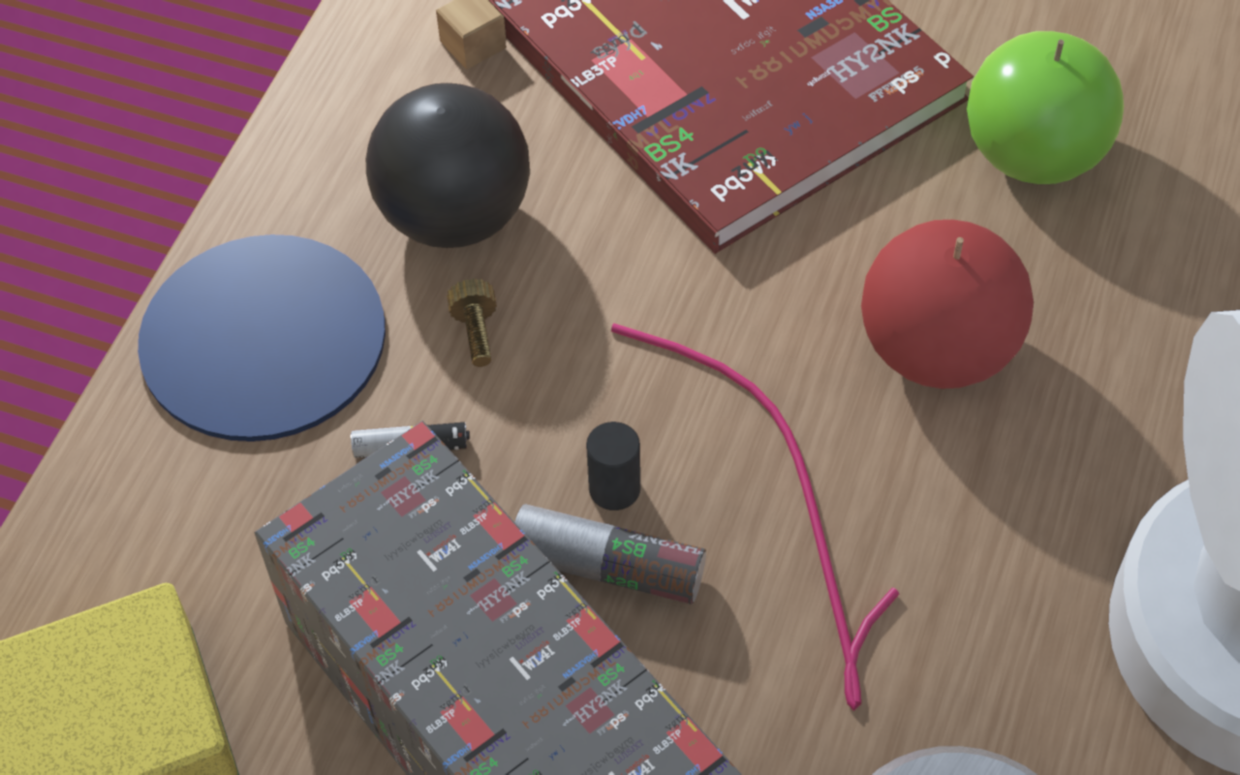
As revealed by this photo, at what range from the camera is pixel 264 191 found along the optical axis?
2.766 feet

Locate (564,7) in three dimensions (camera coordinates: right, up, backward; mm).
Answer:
(-25, 168, -879)

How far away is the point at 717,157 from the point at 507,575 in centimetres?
24.5

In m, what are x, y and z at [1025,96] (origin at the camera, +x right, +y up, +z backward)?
(0.162, 0.117, -0.796)

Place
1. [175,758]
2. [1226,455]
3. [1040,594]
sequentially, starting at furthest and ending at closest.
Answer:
[1040,594]
[175,758]
[1226,455]

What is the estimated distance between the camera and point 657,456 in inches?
30.20

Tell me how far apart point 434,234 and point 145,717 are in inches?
8.92

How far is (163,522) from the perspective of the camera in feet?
2.475

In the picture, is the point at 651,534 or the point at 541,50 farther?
the point at 541,50

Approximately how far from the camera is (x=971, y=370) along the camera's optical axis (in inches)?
29.46

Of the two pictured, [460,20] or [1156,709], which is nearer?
[1156,709]

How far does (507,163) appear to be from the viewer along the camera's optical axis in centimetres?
78.4

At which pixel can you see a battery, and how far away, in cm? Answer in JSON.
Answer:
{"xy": [615, 554], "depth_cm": 72.1}

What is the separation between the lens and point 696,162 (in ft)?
2.718

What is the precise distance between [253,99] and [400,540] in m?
1.079

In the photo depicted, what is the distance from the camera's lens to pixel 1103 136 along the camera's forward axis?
803mm

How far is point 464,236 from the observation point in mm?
793

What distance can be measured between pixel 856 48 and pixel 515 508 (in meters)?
0.263
